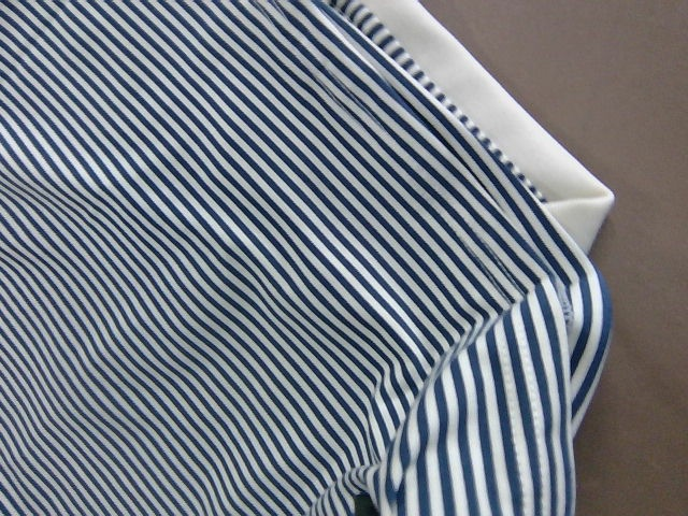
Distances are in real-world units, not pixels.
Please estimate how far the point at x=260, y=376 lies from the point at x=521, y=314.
12.8 centimetres
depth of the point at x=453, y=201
21.3 centimetres
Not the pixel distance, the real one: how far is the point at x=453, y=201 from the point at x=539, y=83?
6.2 centimetres
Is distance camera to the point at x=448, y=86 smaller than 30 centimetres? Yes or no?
Yes
